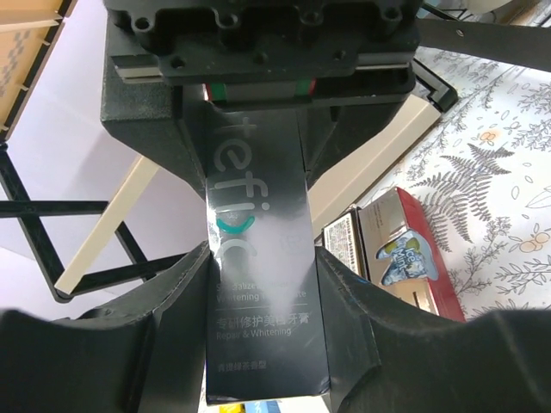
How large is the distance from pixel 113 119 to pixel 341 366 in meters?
0.095

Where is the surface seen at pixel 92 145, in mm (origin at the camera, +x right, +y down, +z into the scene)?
(-345, -125, 657)

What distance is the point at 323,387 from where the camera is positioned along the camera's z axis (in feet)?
0.369

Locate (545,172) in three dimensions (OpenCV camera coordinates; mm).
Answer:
(210, -28, 253)

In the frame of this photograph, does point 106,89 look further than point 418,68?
No

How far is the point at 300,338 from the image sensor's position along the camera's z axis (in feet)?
0.384

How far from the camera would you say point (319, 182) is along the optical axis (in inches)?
18.04

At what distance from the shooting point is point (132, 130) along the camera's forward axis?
101 millimetres

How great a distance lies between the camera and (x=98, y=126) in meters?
0.639

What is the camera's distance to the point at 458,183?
311mm

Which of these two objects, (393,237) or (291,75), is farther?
(393,237)

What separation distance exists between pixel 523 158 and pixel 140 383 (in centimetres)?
32.1

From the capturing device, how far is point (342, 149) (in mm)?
126

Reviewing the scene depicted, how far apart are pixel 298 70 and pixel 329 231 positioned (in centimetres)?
29.2

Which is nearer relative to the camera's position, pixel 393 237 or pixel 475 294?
pixel 475 294

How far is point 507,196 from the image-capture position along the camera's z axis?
0.267 metres

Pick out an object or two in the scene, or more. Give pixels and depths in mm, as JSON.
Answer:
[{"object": "glossy black carton", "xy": [263, 257], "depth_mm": 126}]

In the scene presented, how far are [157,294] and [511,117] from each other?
13.56 inches
